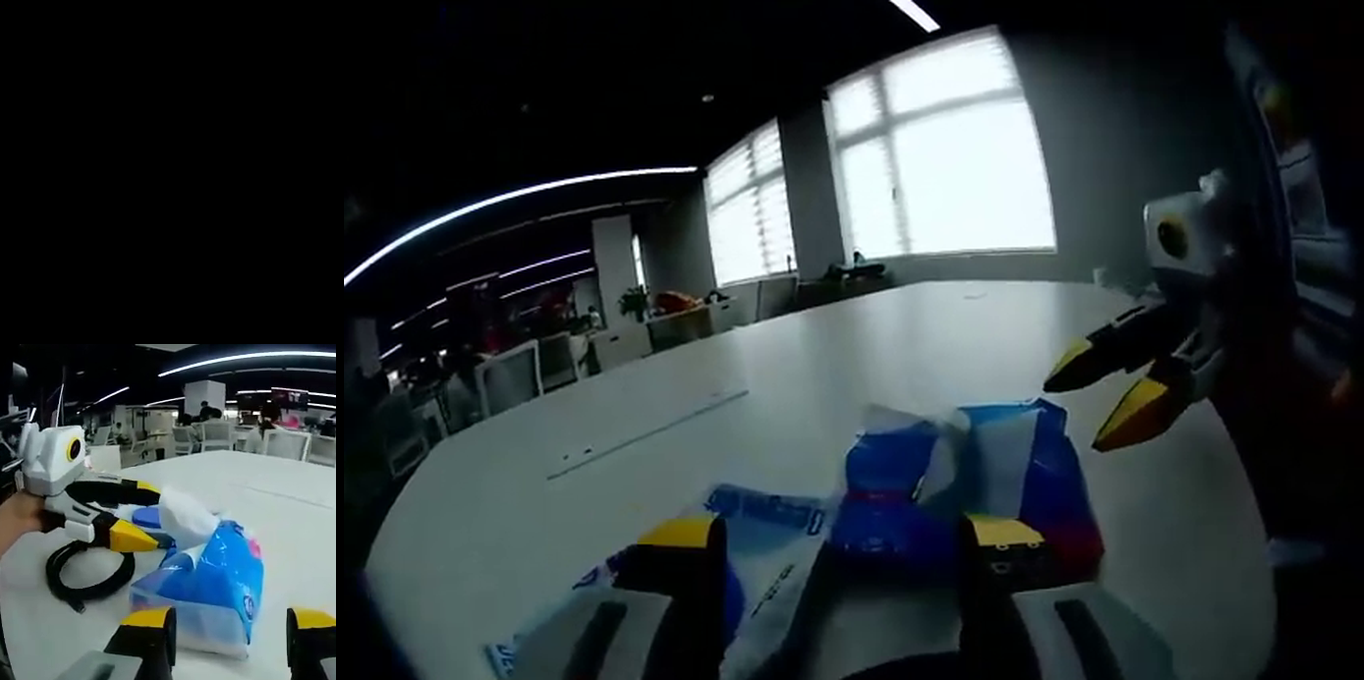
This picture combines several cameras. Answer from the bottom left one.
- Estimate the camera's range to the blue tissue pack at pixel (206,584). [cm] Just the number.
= 13.3
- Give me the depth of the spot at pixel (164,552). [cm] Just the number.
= 27.9
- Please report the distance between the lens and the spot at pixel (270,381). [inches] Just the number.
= 165.2
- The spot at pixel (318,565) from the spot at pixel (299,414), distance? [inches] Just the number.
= 155.7
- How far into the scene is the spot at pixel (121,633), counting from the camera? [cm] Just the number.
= 8.3
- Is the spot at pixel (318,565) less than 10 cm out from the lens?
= No.
